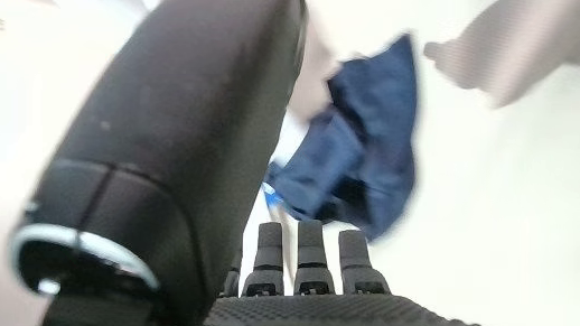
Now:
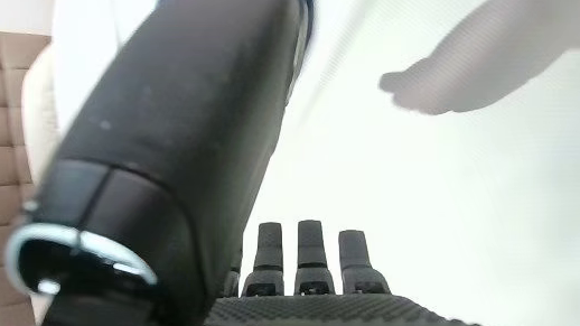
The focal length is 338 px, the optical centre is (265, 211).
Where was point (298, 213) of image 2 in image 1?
out of view
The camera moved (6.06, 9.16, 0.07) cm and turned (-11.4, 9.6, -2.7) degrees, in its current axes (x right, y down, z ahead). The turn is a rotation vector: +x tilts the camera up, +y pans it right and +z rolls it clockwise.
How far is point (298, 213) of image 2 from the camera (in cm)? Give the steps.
Match in image 1: out of view, so can't triangulate
Depth by eye ~ 41.8 cm
